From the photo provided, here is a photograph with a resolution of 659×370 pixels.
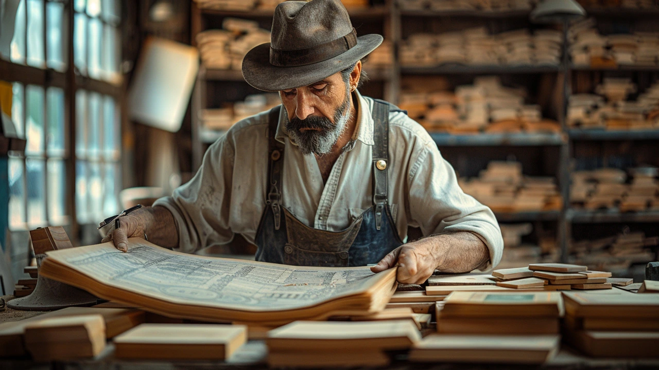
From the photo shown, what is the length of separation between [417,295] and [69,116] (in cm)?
365

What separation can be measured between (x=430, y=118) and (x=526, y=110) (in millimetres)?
818

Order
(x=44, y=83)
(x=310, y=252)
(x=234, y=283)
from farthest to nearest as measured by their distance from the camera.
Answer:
(x=44, y=83) → (x=310, y=252) → (x=234, y=283)

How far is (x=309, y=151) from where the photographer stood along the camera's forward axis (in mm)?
2119

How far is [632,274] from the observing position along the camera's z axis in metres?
4.87

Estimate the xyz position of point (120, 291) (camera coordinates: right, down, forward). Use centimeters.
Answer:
(-45, 23, 122)

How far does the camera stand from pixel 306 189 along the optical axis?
7.28ft

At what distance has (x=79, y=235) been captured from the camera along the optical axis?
440cm

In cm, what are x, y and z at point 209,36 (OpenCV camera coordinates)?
(-99, -123, 470)

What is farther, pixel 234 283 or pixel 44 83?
pixel 44 83

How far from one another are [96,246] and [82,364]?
513 millimetres

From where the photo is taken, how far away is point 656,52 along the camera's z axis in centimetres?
492

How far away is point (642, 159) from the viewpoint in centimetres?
526

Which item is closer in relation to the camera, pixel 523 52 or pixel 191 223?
pixel 191 223

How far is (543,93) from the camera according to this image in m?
5.12

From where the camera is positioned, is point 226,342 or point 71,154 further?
point 71,154

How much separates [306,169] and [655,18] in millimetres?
4614

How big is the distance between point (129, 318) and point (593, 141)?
5013mm

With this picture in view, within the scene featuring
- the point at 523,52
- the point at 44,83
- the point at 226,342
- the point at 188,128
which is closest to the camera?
the point at 226,342

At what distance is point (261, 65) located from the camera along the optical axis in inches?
82.9

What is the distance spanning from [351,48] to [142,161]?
13.0ft

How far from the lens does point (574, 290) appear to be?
4.83ft

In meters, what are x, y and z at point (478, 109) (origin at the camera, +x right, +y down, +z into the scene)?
(1.26, -0.64, 4.82)
